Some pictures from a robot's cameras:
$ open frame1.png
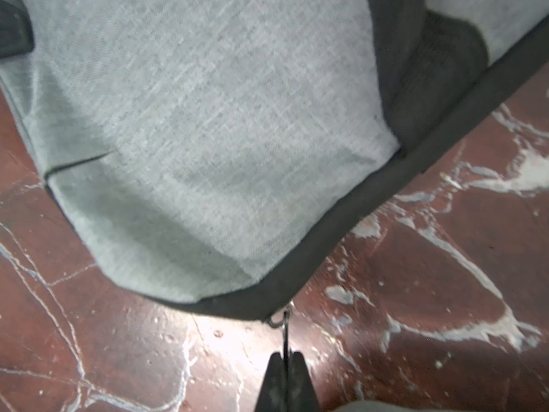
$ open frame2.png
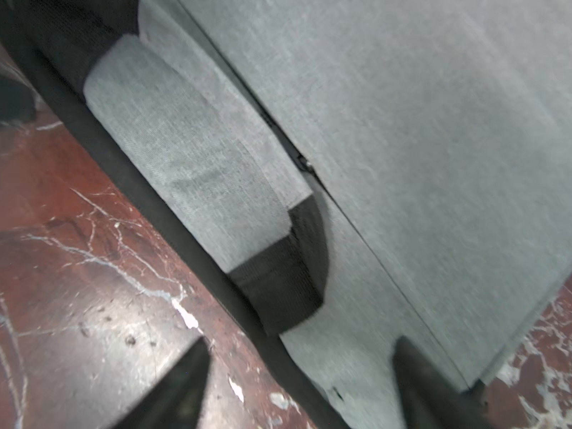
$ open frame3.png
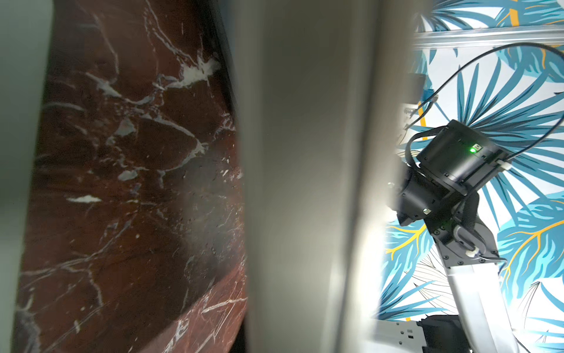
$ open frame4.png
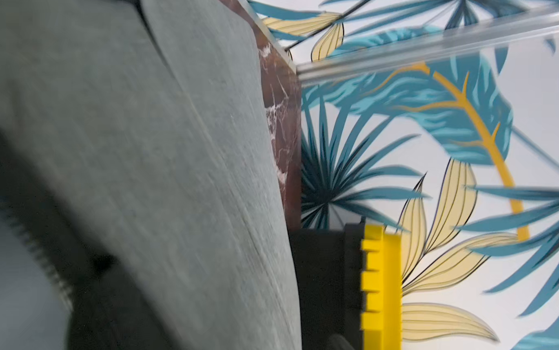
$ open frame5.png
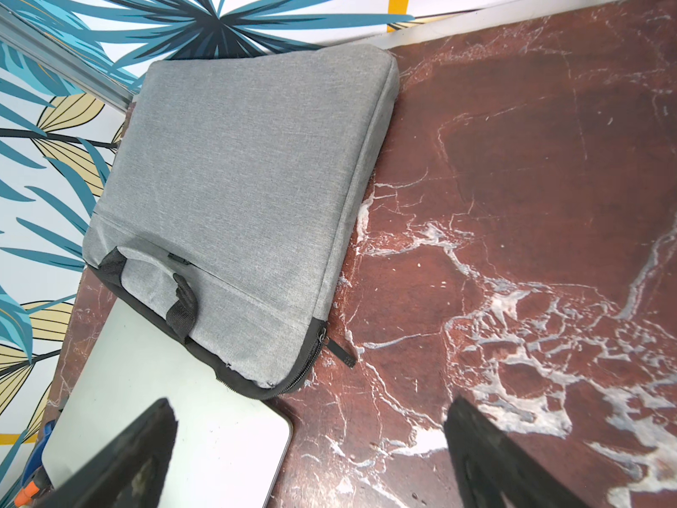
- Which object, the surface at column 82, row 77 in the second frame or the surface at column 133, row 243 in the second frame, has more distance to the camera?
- the surface at column 133, row 243 in the second frame
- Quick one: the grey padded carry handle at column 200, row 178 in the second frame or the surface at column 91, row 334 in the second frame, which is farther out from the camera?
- the surface at column 91, row 334 in the second frame
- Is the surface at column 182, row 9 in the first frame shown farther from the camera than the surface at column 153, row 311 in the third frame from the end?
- no
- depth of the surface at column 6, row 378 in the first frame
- 16.3 centimeters
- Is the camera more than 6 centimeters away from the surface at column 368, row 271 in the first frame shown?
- yes
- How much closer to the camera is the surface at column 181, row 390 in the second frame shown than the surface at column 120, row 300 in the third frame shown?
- 7.7 centimeters
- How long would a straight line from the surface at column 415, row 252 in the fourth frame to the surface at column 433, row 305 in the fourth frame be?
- 9.5 centimeters
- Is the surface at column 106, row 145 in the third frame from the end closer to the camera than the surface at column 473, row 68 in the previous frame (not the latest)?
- yes
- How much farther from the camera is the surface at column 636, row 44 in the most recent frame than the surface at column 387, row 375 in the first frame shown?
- 8.2 centimeters
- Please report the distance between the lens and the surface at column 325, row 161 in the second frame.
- 13.1 centimeters
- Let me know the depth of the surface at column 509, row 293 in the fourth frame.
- 52.6 centimeters
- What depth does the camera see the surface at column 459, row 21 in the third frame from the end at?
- 56.1 centimeters
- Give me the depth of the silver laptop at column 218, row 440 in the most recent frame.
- 26.2 centimeters
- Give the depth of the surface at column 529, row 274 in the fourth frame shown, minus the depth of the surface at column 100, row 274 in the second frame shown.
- 37.3 centimeters
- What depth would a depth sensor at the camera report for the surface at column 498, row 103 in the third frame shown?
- 58.6 centimeters
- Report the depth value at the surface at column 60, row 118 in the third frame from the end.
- 10.8 centimeters
